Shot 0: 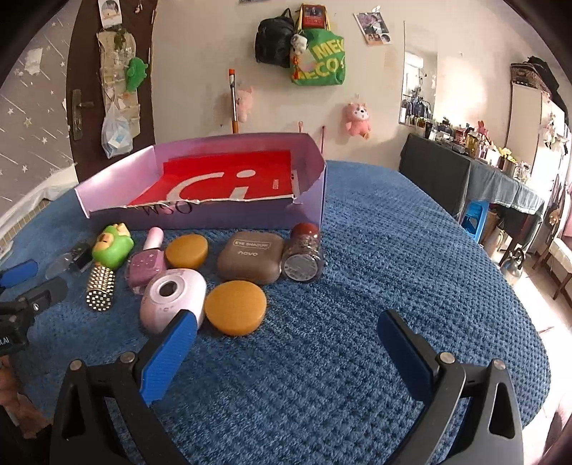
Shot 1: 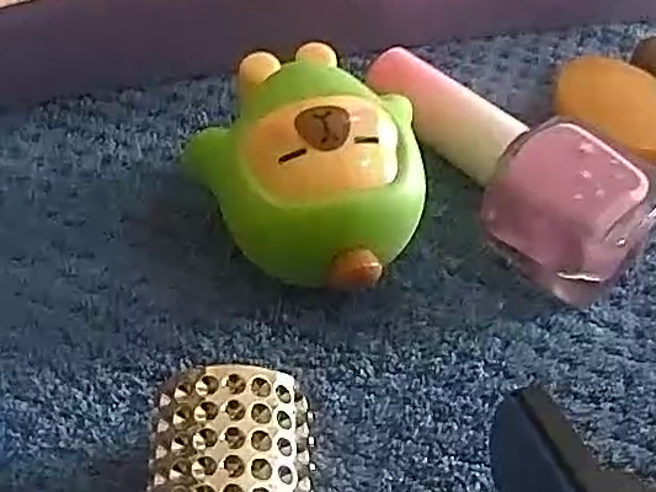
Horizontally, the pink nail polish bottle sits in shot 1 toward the right.
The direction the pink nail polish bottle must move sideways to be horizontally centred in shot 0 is right.
